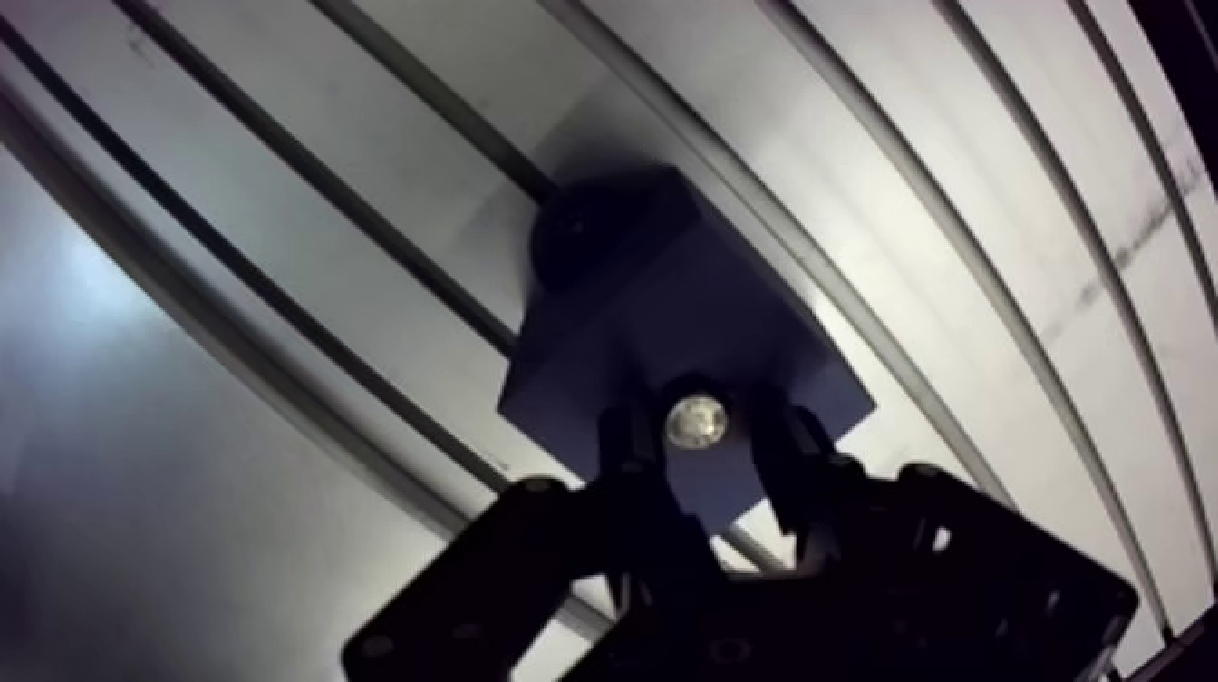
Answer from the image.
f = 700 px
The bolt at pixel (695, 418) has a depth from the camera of 18.3 cm.
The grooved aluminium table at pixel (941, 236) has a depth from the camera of 22.9 cm.
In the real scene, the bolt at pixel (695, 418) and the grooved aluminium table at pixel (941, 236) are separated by 12.7 cm, point to point.
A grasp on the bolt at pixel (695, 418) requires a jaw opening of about 1.7 cm.
